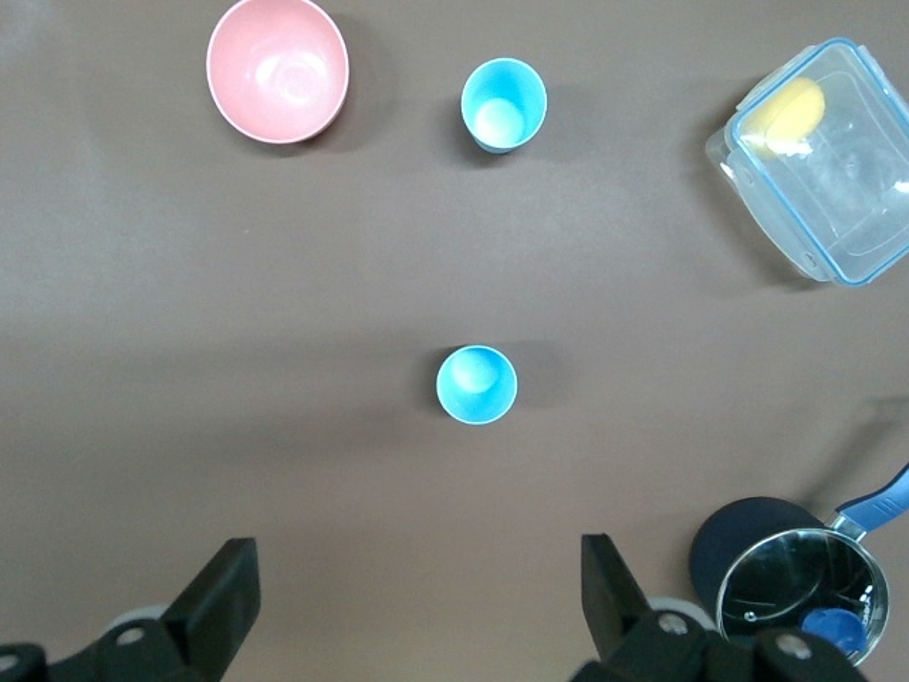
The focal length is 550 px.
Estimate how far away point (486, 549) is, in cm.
63.4
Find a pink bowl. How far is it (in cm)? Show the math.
Position in the image: (276, 64)
Edge pixels: (208, 71), (348, 71)
Span in the image = 348 - 208 = 140 px
Real span ~ 13.1 cm
Distance from the camera = focal length * real span / span in the image = 550 * 13.1 / 140 = 51.5 cm
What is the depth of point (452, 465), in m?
0.62
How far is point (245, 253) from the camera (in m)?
0.58
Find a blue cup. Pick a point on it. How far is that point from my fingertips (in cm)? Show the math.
Where the fingertips would meet: at (421, 543), depth ~ 16.4 cm
Blue cup: at (503, 98), depth ~ 54.7 cm
Forward = object depth - fingertip depth = 54.7 - 16.4 = 38.3 cm
Right of the fingertips ~ 5.6 cm
Down from the fingertips ~ -30.4 cm
Distance = sqrt(forward**2 + right**2 + down**2) = sqrt(38.3**2 + 5.6**2 + (-30.4)**2) = 49.2 cm
